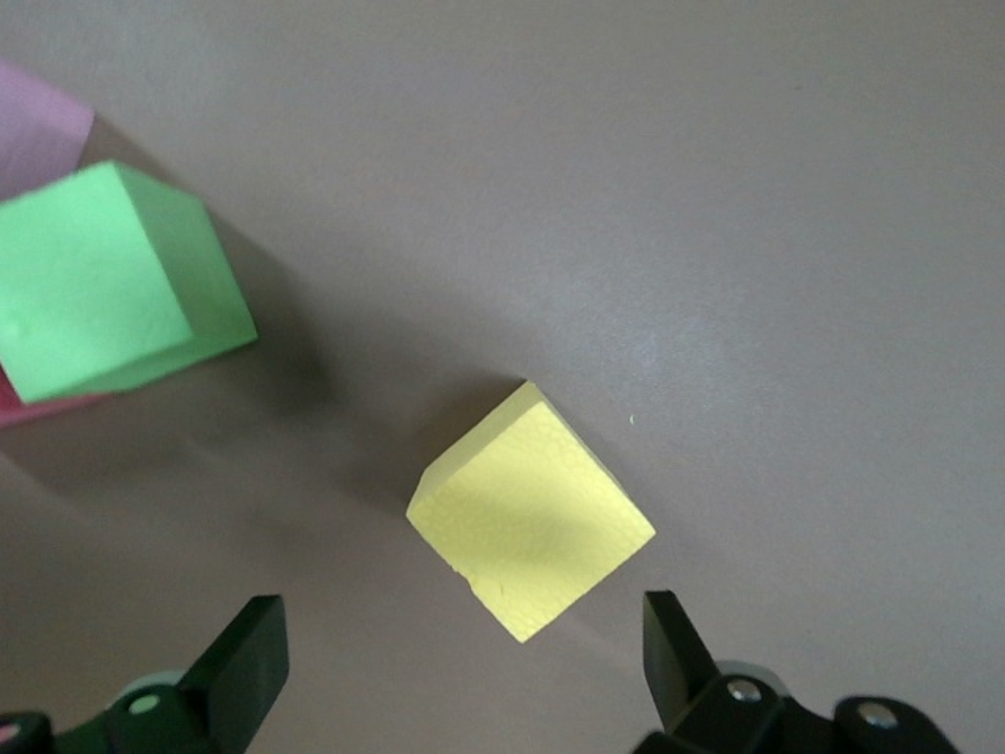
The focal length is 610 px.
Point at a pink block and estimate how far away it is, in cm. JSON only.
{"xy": [43, 124], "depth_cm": 23.8}
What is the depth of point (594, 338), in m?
0.249
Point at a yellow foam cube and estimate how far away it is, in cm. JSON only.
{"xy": [518, 506], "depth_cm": 18.9}
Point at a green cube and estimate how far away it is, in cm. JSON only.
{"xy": [120, 294], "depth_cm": 18.5}
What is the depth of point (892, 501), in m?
0.257
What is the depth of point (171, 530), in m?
0.255
